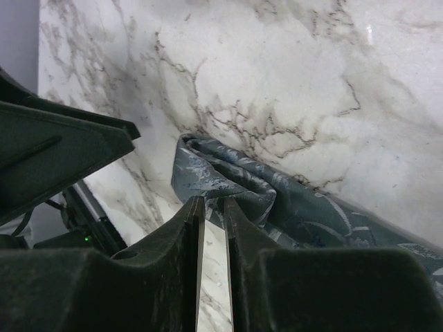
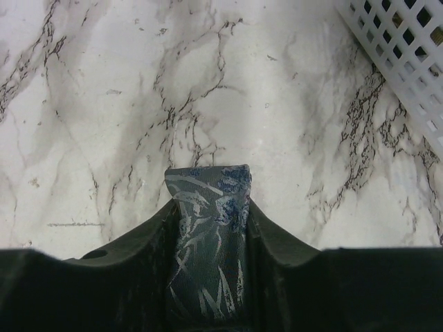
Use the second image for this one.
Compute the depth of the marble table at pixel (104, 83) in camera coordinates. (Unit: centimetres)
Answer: 17.2 centimetres
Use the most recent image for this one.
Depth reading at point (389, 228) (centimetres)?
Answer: 15.4 centimetres
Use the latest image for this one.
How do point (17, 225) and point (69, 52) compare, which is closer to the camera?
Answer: Point (17, 225)
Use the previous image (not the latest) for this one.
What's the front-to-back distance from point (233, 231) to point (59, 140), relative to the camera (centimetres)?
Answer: 4.6 centimetres
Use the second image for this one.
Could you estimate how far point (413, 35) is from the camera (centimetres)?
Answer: 12.6 centimetres
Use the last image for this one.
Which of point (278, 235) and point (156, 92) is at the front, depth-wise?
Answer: Point (278, 235)
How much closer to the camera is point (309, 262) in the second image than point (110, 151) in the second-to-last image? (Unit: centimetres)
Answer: 10.7 centimetres
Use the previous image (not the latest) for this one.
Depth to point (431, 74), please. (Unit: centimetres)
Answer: 10.5 centimetres
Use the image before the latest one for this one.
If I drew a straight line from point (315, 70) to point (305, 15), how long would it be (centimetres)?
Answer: 2.7 centimetres
